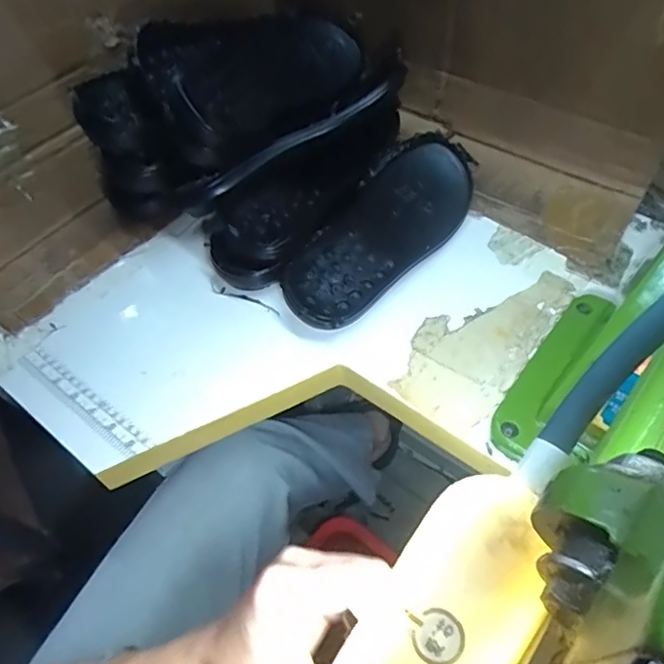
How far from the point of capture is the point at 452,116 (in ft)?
2.206

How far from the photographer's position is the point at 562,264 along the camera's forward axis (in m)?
0.551

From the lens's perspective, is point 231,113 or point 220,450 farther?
point 220,450

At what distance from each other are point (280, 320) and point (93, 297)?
20.1 centimetres

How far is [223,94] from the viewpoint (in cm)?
48.8

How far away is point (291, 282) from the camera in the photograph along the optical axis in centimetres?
50.0

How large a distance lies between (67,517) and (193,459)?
803mm

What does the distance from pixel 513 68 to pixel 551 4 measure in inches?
3.12

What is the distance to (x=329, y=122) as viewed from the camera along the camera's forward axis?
54.1 centimetres

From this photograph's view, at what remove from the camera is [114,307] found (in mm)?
565

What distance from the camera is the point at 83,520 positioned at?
115.8cm

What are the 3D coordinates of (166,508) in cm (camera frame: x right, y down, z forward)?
(-16.7, 17.8, 54.8)

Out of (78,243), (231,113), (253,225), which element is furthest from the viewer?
(78,243)

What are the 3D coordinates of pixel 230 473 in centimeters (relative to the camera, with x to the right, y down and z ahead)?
(-10.5, 14.7, 56.4)

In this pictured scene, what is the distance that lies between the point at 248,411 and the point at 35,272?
30.1 cm

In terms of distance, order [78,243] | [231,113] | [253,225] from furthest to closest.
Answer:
1. [78,243]
2. [253,225]
3. [231,113]

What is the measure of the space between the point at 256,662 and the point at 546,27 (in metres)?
0.589

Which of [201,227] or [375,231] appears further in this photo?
[201,227]

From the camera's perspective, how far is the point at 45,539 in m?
1.034

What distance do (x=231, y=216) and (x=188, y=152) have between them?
0.074 m

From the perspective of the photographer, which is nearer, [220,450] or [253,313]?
[220,450]

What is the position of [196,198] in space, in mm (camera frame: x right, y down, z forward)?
(-136, -134, 546)

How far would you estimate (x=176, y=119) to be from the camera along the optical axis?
1.616 feet
